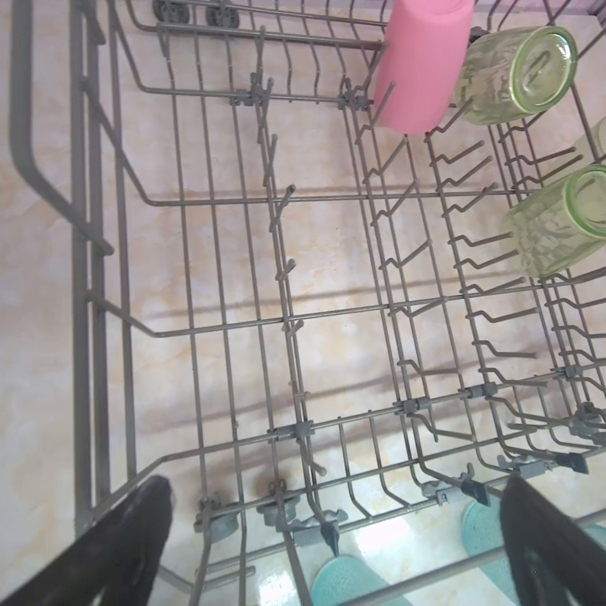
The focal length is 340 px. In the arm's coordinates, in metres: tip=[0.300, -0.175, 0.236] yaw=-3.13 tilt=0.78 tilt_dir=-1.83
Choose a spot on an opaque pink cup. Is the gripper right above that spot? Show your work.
Opaque pink cup: at (427, 32)
Going straight down, the gripper lands at: (266, 440)
Gap right in the picture ≈ 0.099 m
Gap up in the picture ≈ 0.287 m
Picture right, in the arm's axes = (cos(yaw), sin(yaw)) = (cos(-3.13), sin(-3.13)) = (-1.000, -0.012)
Picture up, in the arm's axes = (-sin(yaw), cos(yaw)) = (0.012, -1.000)
Move = gap right · picture right + gap up · picture up = 0.099 · (-1.000, -0.012) + 0.287 · (0.012, -1.000) = (-0.096, -0.288) m
Goal = tip + move = (0.300, -0.175) + (-0.096, -0.288) = (0.204, -0.463) m
Distance to move = √((-0.096)² + (-0.288)²) = 0.304 m
Lined up (within 0.02 m)? 0.304 ≥ 0.02, so no
